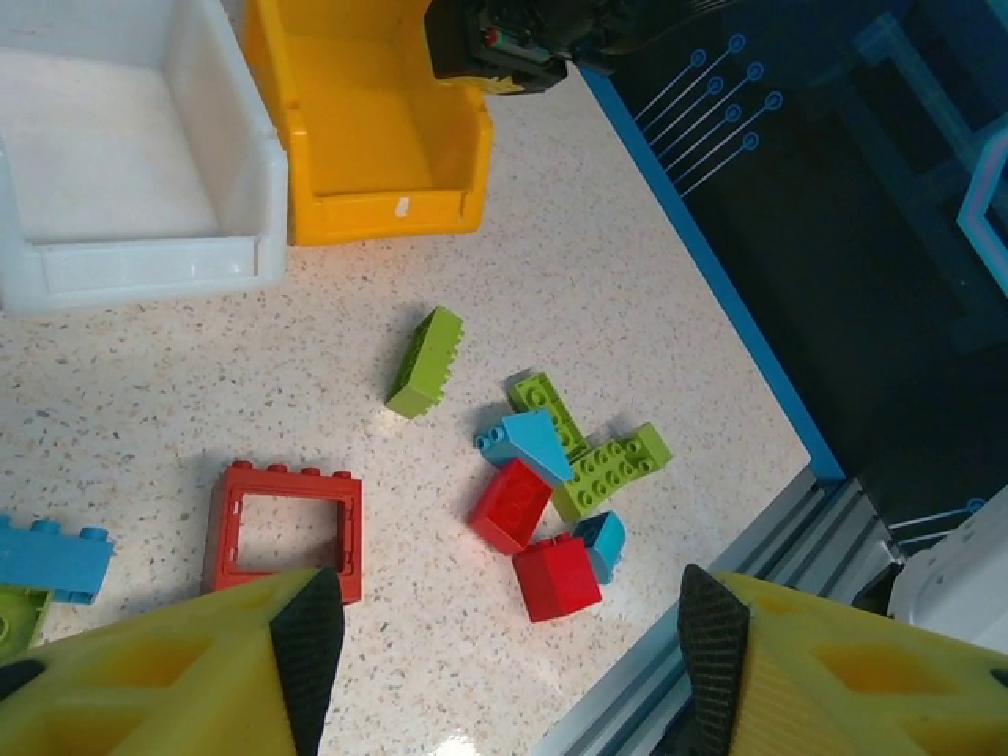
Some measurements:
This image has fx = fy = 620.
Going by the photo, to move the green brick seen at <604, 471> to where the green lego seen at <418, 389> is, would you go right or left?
Left.

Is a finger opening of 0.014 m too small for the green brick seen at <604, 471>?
Yes.

